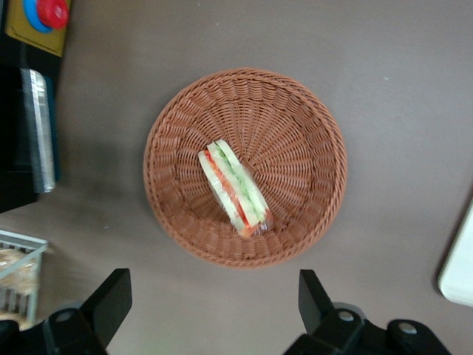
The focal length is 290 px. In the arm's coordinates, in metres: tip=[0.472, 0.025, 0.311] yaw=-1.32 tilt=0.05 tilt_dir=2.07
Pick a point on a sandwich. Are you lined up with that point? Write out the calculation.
Sandwich: at (239, 195)
Spot straight below the gripper: (236, 191)
Offset right in the picture ≈ 0.003 m
Offset up in the picture ≈ -0.004 m
Picture right, in the arm's axes = (cos(yaw), sin(yaw)) = (cos(-1.32), sin(-1.32)) = (0.248, -0.969)
Picture up, in the arm's axes = (-sin(yaw), cos(yaw)) = (0.969, 0.248)
Move = offset right × picture right + offset up × picture up = 0.003 × (0.248, -0.969) + (-0.004) × (0.969, 0.248) = (-0.003, -0.004) m
New position = tip + move = (0.472, 0.025) + (-0.003, -0.004) = (0.469, 0.021) m
Distance to move = √((-0.003)² + (-0.004)²) = 0.005 m
Lined up (within 0.02 m)? 0.005 < 0.02, so yes
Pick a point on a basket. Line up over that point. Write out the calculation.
Basket: at (281, 132)
Spot straight below the gripper: (236, 191)
Offset right in the picture ≈ 0.067 m
Offset up in the picture ≈ 0.076 m
Picture right, in the arm's axes = (cos(yaw), sin(yaw)) = (cos(-1.32), sin(-1.32)) = (0.248, -0.969)
Picture up, in the arm's axes = (-sin(yaw), cos(yaw)) = (0.969, 0.248)
Move = offset right × picture right + offset up × picture up = 0.067 × (0.248, -0.969) + 0.076 × (0.969, 0.248) = (0.090, -0.046) m
New position = tip + move = (0.472, 0.025) + (0.090, -0.046) = (0.562, -0.021) m
Distance to move = √(0.090² + (-0.046)²) = 0.101 m
Lined up already (within 0.02 m)? 0.101 ≥ 0.02, so no
